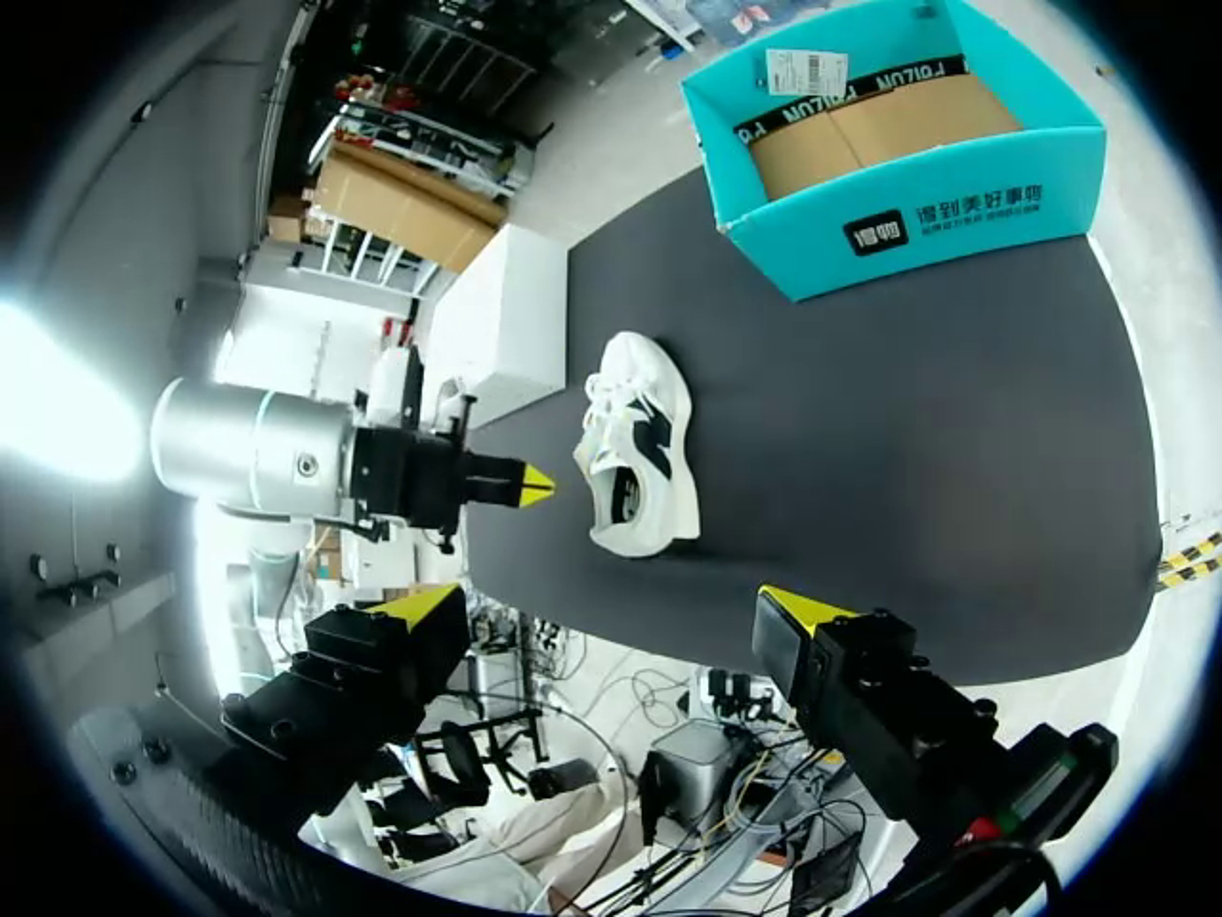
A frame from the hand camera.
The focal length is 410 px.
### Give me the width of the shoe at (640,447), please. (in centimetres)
12.9cm

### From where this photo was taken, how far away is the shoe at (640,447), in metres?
0.441m

